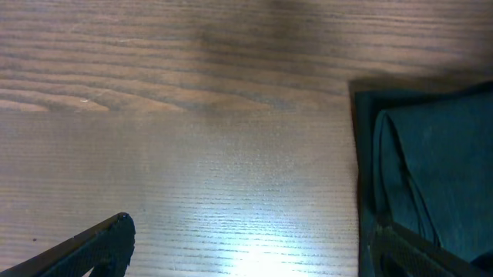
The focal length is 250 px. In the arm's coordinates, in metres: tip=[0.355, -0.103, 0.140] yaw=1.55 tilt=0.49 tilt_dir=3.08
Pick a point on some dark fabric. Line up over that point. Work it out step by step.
Dark fabric: at (425, 131)
Spot straight below the gripper: (243, 177)
Gap right in the image ≈ 0.143 m
Gap up in the image ≈ 0.045 m
Image right, in the arm's axes = (cos(yaw), sin(yaw)) = (cos(1.55), sin(1.55)) = (0.021, 1.000)
Image up, in the arm's axes = (-sin(yaw), cos(yaw)) = (-1.000, 0.021)
Move = gap right × image right + gap up × image up = 0.143 × (0.021, 1.000) + 0.045 × (-1.000, 0.021) = (-0.042, 0.144) m
New position = tip + move = (0.355, -0.103) + (-0.042, 0.144) = (0.313, 0.041) m
Length of the move = √((-0.042)² + 0.144²) = 0.150 m
Lined up before the move (within 0.02 m)? 0.150 ≥ 0.02, so no
